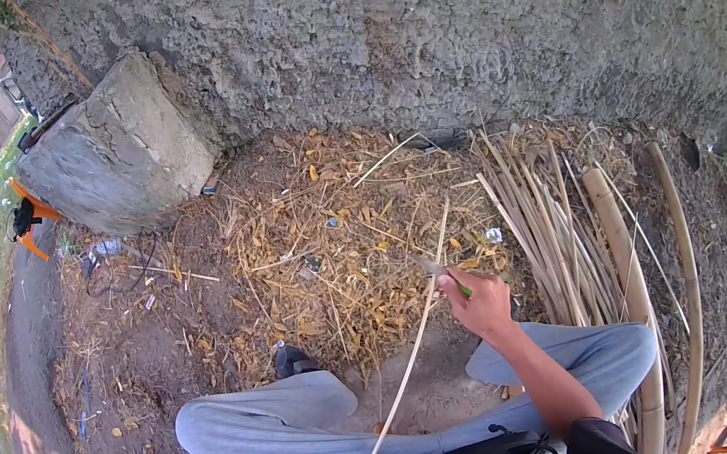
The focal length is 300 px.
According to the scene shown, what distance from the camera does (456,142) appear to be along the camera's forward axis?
1075 millimetres

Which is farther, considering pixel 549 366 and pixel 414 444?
pixel 414 444

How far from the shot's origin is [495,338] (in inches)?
14.99

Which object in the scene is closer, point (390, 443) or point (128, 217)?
point (390, 443)

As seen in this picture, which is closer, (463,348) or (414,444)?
(414,444)

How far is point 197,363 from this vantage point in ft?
2.593

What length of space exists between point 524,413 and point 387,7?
0.896 metres

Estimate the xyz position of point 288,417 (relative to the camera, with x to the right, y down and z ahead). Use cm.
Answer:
(-14.1, 35.5, 46.6)

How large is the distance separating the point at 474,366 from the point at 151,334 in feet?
3.468

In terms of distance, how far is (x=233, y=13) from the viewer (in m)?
0.547

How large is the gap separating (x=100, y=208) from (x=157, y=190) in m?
0.334

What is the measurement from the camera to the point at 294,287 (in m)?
0.847

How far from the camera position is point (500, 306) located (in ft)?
1.296

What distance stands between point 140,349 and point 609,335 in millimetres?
1358

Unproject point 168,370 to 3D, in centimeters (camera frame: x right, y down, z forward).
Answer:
(-66.9, 48.8, 78.0)

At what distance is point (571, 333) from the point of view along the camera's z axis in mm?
486

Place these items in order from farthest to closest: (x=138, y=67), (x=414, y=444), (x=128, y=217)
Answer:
1. (x=128, y=217)
2. (x=138, y=67)
3. (x=414, y=444)

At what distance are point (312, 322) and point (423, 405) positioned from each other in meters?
0.390

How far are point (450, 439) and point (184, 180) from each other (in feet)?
3.196

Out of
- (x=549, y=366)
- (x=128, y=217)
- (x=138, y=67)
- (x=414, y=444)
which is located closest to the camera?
(x=549, y=366)

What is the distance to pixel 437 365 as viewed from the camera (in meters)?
0.738

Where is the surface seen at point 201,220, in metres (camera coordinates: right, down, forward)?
(-0.538, -0.022, 0.890)

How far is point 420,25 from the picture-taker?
0.641m
